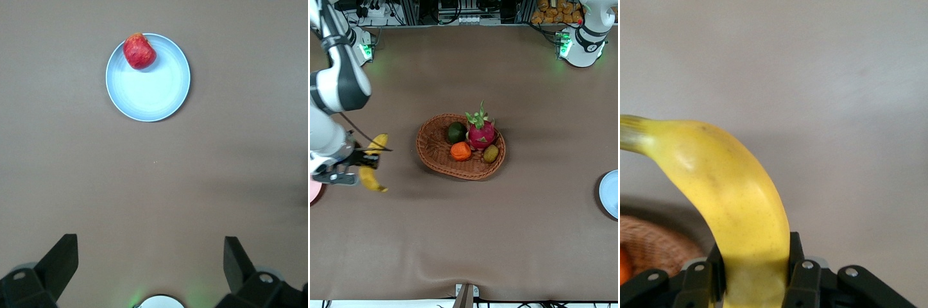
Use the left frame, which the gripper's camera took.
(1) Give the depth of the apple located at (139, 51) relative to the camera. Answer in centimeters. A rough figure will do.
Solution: Estimated at 52 centimeters.
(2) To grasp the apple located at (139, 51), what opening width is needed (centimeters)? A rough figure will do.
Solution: I'd estimate 6 centimeters.
